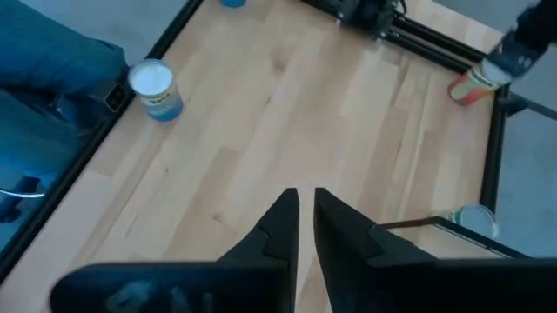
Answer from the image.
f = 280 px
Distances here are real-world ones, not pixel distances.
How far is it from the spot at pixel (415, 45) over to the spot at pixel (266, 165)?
Roughly 468 mm in a straight line.
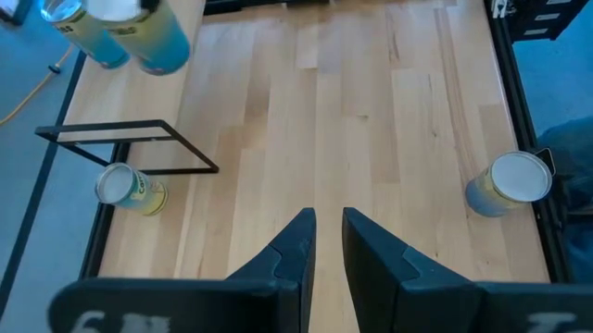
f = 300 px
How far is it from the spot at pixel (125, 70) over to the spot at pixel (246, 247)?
Roughly 349 mm in a straight line.
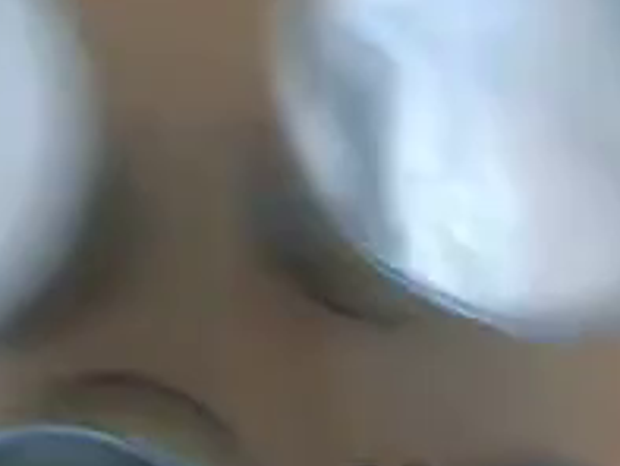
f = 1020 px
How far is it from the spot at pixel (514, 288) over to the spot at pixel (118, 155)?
Roughly 118 mm in a straight line.
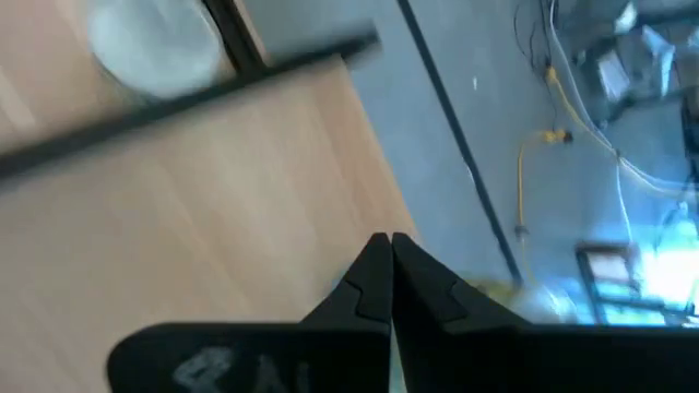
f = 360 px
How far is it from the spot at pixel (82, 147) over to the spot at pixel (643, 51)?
Roughly 3924 mm in a straight line.
